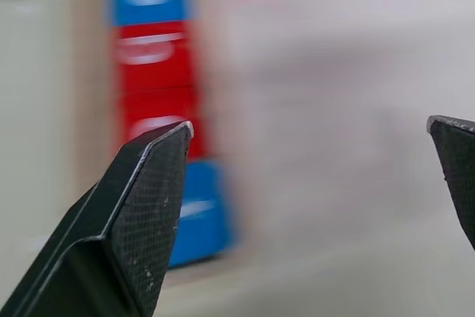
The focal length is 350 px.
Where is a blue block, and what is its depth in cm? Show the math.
Location: (206, 196)
Endpoints: (199, 259), (217, 164)
Apparent span = √((217 − 199)² + (259 − 164)²) = 97 px
Actual span ≈ 3.4 cm
Depth = focal length × actual span / apparent span = 350 × 3.4 / 97 = 12.3 cm
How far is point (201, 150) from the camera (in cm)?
13.0
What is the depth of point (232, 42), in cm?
14.9
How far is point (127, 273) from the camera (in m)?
0.061
